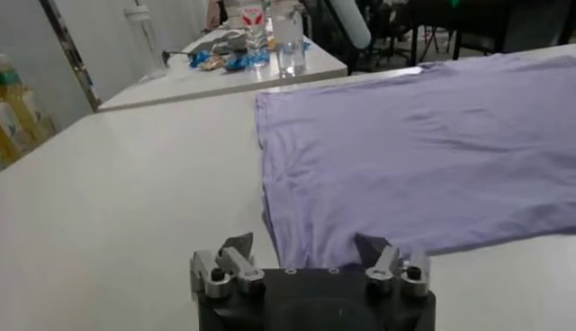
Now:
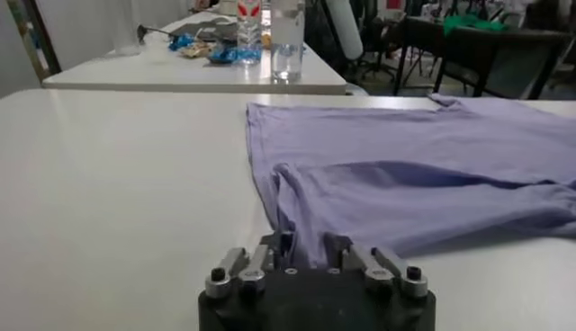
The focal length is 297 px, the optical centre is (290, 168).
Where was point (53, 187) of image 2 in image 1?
[124, 174]
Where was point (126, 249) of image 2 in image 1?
[182, 201]
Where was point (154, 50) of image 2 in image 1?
[178, 70]
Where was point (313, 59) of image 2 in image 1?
[316, 51]
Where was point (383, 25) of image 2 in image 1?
[391, 10]
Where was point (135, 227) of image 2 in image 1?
[186, 188]
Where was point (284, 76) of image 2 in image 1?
[291, 71]
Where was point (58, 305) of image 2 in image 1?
[145, 234]
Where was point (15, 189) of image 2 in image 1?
[99, 178]
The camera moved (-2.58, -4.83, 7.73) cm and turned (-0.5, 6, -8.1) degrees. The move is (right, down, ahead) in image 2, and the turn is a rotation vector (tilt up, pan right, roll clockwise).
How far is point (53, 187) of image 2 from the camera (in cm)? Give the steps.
Same point in image 1: (124, 174)
Lens distortion: small
Without the rotation = (124, 174) rotated by (0.5, -6, 8.1) degrees = (82, 144)
Parallax in y = 144 - 187 = -43 px
Pixels from centre = 144 - 168 = -24 px
Depth = (focal length * move down - pixels from centre * move ahead) / parallax = (297 * (-4.83) - (-24) * 7.73) / (-43) = (-1434.51 - (-185.52)) / (-43) = -1248.99 / (-43) = 29.0 cm
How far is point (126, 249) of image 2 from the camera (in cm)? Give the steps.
Same point in image 1: (182, 201)
Lens distortion: small
Without the rotation = (182, 201) rotated by (0.5, -6, 8.1) degrees = (142, 181)
Parallax in y = 181 - 249 = -68 px
Pixels from centre = 181 - 168 = 13 px
Depth = (focal length * move down - pixels from centre * move ahead) / parallax = (297 * (-4.83) - 13 * 7.73) / (-68) = (-1434.51 - 100.49) / (-68) = -1535 / (-68) = 22.6 cm
